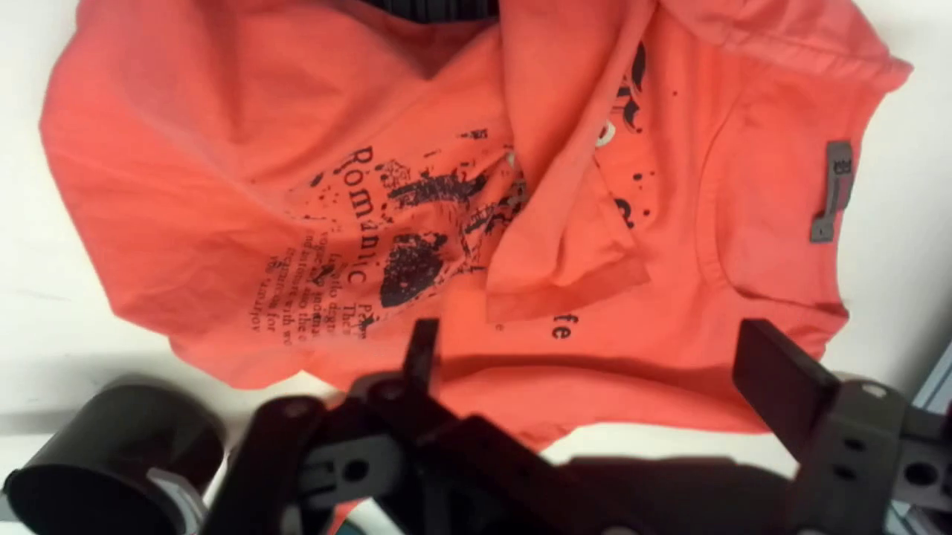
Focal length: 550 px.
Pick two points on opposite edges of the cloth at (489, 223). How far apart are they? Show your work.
Actual size ≈ 42.9 cm
Opposite edges: (75, 223), (810, 223)
Size in the image = 810 - 75 = 735 px
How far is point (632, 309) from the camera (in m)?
0.368
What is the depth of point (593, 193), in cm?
31.6
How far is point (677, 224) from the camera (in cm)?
32.8
